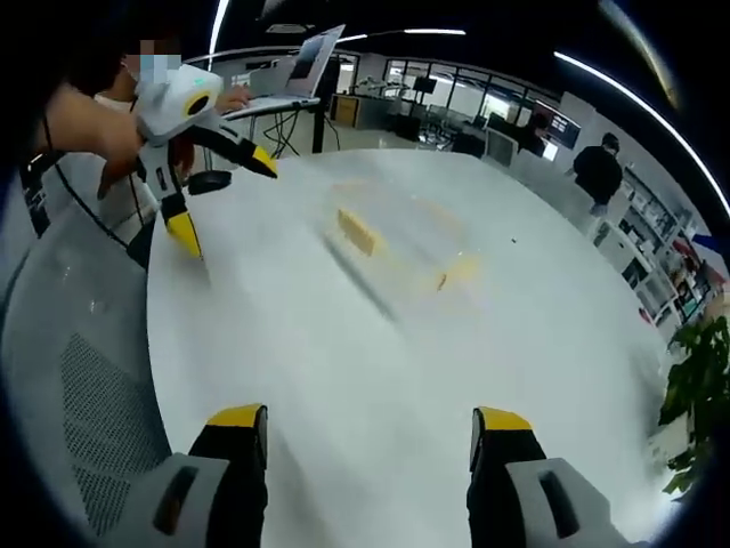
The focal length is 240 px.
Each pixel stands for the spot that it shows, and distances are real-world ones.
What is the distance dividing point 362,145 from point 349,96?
149.2 centimetres

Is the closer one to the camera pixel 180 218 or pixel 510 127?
pixel 180 218

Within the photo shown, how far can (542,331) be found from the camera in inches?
10.27

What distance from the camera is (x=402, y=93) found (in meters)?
3.179

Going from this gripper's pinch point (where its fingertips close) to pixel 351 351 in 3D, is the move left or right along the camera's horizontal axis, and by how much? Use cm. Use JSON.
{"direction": "left", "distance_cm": 2.5}

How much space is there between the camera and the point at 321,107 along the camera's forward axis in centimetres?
57.7

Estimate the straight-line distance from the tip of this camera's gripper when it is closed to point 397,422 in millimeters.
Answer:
72

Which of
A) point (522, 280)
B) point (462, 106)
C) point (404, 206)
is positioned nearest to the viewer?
point (522, 280)

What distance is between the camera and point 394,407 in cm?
18.4

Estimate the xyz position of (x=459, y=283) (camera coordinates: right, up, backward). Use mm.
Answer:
(118, 10, -294)

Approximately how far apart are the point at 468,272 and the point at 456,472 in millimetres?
250

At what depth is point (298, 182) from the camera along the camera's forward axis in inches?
16.64

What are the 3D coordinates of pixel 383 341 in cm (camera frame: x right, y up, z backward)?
(1.6, -4.8, -22.5)

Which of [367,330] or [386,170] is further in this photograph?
[386,170]

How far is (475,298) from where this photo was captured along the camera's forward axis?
28.0 centimetres

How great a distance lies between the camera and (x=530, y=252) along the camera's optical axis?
390mm

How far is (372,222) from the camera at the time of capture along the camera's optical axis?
35.6 cm

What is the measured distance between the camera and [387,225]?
0.355 meters

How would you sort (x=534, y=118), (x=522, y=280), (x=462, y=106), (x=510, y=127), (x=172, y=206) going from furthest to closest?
(x=462, y=106), (x=510, y=127), (x=534, y=118), (x=522, y=280), (x=172, y=206)

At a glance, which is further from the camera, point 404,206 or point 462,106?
point 462,106

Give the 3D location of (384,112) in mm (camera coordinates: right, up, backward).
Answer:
(311, 3106, -3308)

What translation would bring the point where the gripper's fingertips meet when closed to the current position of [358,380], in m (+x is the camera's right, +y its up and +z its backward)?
(-0.018, -0.021, -0.068)

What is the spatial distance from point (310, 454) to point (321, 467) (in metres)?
0.013

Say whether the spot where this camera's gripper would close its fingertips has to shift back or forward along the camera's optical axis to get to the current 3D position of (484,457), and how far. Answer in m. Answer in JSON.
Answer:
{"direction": "back", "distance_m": 0.065}

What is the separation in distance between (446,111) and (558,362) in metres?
4.326

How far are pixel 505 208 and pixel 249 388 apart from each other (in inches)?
25.15

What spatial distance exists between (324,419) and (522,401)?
0.199 meters
